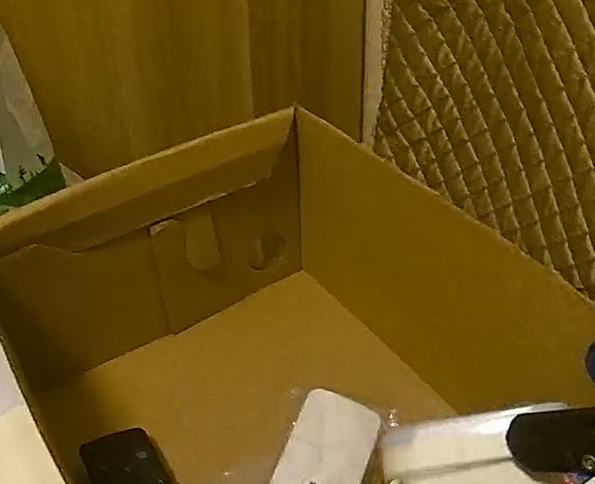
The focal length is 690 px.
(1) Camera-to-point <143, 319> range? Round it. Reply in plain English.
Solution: The camera sees point <143, 319> at a depth of 42 cm.
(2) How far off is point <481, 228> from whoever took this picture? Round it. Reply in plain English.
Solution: The distance between the camera and point <481, 228> comes out to 31 cm.
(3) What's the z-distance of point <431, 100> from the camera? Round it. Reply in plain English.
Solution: The z-distance from the camera to point <431, 100> is 79 cm.
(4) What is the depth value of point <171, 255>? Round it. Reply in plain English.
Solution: The distance from the camera to point <171, 255> is 41 cm.
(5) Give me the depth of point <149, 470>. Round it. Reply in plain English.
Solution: Along the camera's viewing axis, point <149, 470> is 34 cm out.
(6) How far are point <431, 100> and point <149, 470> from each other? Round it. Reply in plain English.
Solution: Between point <431, 100> and point <149, 470>, the distance is 58 cm.
